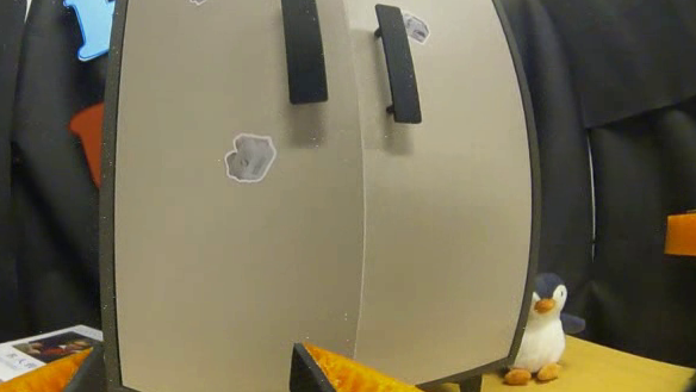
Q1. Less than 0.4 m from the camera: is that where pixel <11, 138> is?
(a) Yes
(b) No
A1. (b)

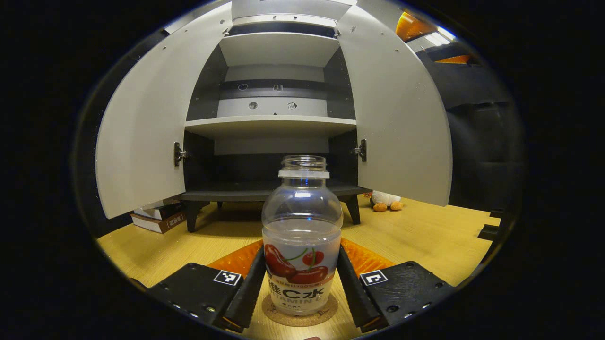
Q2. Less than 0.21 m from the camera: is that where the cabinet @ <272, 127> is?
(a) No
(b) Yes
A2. (a)

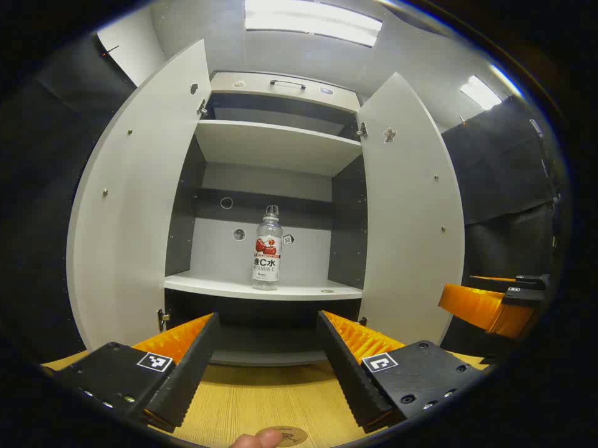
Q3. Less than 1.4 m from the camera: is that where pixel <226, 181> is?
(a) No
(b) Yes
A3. (b)

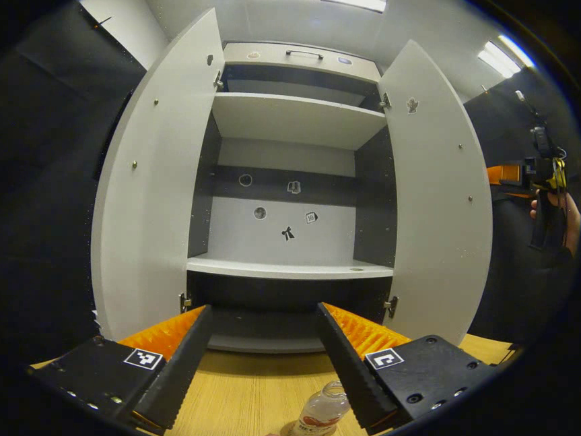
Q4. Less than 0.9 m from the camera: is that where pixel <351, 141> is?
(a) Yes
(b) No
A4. (a)

